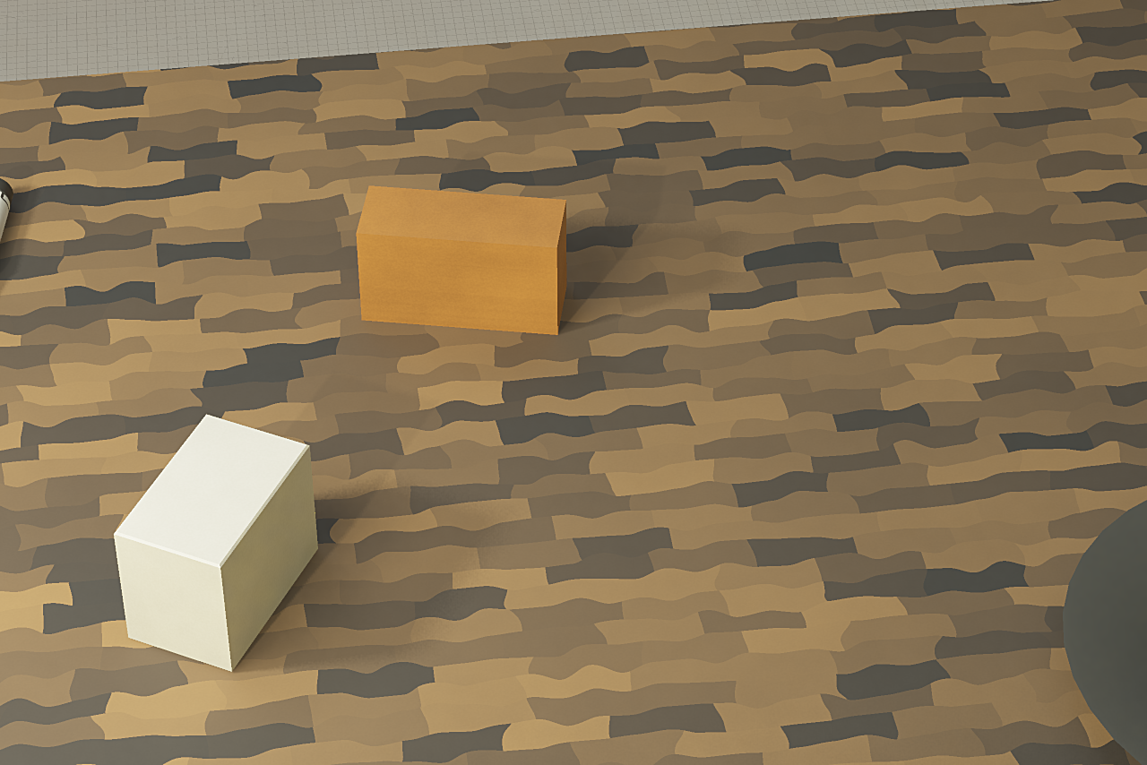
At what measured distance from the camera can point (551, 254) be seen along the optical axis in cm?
123.8

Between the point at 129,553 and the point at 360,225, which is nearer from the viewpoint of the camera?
the point at 129,553

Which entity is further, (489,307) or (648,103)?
(648,103)

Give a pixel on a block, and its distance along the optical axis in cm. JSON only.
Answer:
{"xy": [462, 260], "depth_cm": 124.5}

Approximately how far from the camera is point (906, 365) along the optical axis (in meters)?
1.252

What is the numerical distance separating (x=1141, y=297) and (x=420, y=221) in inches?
11.76

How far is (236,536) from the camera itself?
110.2 cm

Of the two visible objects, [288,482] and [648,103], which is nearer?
[288,482]

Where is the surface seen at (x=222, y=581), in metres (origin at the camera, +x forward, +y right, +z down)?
(1.096, -0.124, 0.070)

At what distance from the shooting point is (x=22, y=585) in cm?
116.0

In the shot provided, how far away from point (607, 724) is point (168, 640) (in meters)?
0.163

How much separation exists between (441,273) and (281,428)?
0.091 m

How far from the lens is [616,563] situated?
1.168m

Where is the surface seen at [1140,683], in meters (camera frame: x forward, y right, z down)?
(1.108, 0.202, 0.107)

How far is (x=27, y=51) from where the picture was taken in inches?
101.22

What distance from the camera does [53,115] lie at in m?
1.378

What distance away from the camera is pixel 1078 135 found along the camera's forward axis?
136.5cm

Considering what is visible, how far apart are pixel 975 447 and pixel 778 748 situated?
0.582 feet
